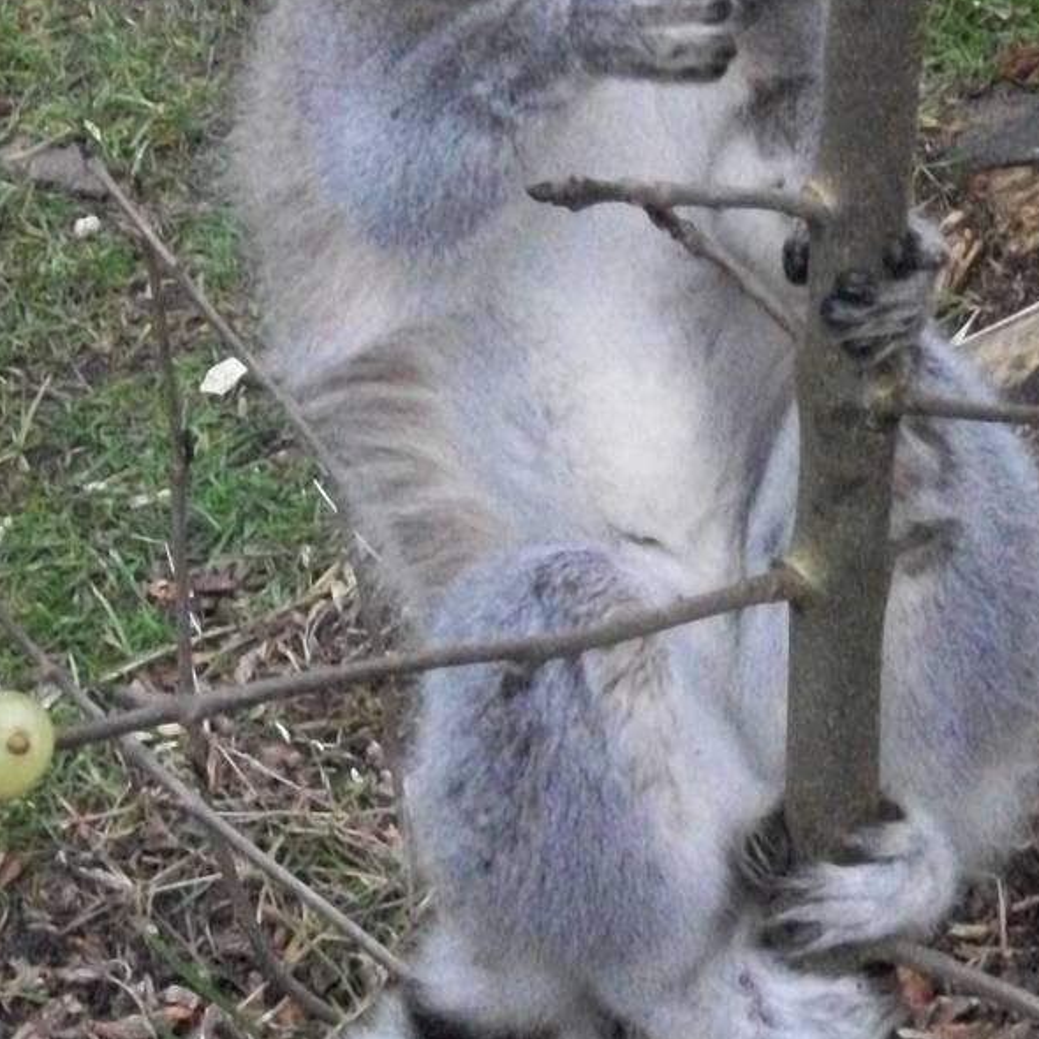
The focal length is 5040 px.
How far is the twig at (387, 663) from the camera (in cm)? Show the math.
Edge pixels: (55, 744), (809, 583)
True span ≈ 17.4 cm
Span in the image = √((809 − 55)² + (744 − 583)²) = 771 px
Depth = focal length × true span / span in the image = 5040 × 17.4 / 771 = 113.7 cm
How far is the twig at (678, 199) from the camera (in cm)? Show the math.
Edge pixels: (528, 191), (829, 210)
True span ≈ 7.3 cm
Span in the image = √((829 − 528)² + (210 − 191)²) = 302 px
Depth = focal length × true span / span in the image = 5040 × 7.3 / 302 = 121.8 cm
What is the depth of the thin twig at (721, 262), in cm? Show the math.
Edge pixels: (647, 202), (799, 334)
True span ≈ 4.6 cm
Span in the image = √((799 − 647)² + (334 − 202)²) = 201 px
Depth = focal length × true span / span in the image = 5040 × 4.6 / 201 = 115.3 cm
